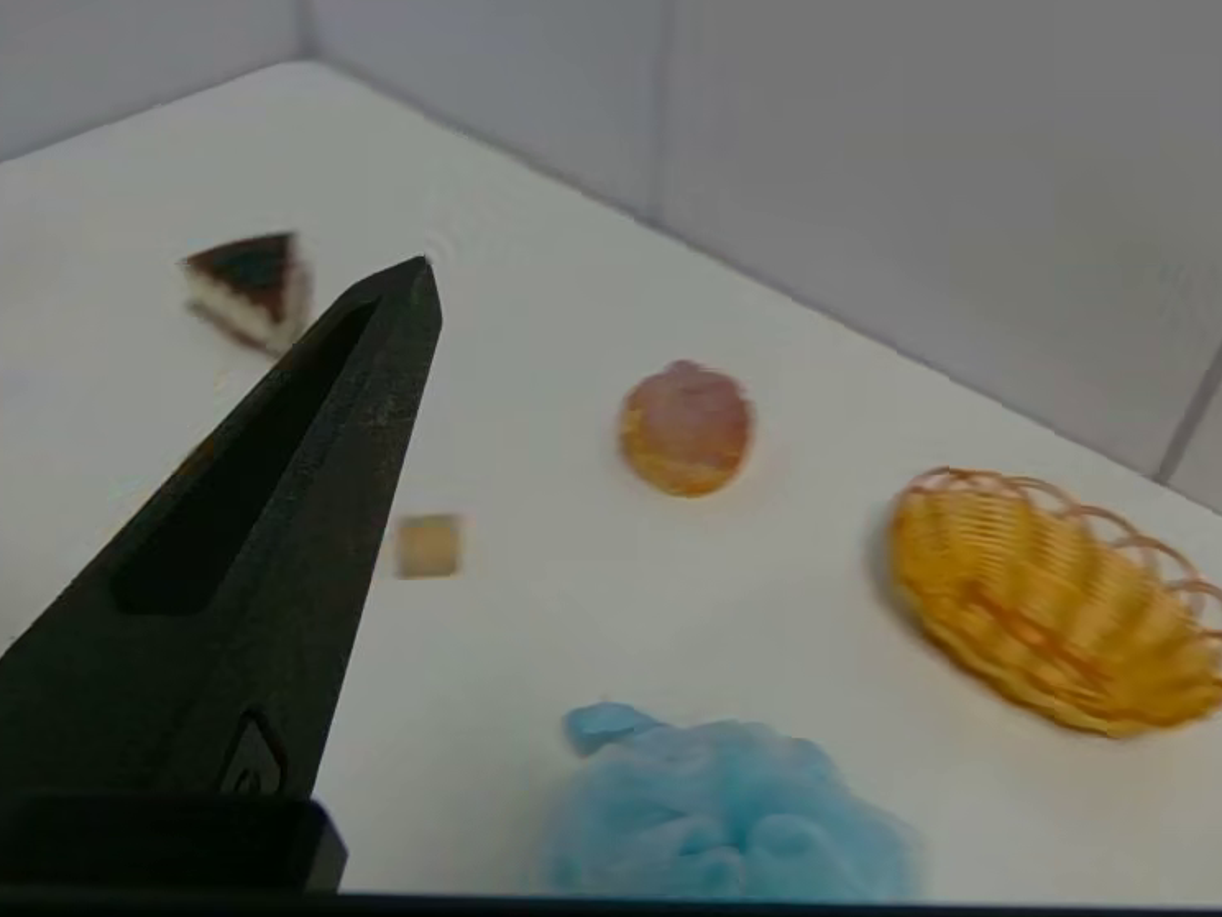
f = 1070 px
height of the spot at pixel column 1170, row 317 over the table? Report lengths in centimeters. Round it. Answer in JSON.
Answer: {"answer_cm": 11}
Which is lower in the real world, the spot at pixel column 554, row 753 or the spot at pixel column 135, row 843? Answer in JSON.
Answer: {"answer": "spot at pixel column 554, row 753"}
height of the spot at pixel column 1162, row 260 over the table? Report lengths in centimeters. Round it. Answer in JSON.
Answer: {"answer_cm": 14}
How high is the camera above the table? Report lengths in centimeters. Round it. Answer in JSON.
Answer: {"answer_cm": 46}
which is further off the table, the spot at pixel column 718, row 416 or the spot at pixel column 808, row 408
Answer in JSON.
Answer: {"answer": "spot at pixel column 718, row 416"}
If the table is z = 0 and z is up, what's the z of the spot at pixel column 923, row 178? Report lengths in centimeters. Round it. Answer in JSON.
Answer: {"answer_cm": 13}
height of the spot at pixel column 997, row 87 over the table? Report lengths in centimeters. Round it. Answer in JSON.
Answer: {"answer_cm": 20}
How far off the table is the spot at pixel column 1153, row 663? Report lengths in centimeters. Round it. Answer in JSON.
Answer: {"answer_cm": 4}
